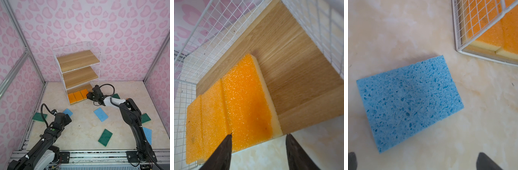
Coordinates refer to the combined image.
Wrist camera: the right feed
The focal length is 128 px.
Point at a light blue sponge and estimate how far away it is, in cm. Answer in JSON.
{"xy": [409, 101], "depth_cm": 15.1}
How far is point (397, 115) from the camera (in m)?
0.14
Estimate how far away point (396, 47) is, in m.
0.18
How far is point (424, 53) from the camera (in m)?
0.19
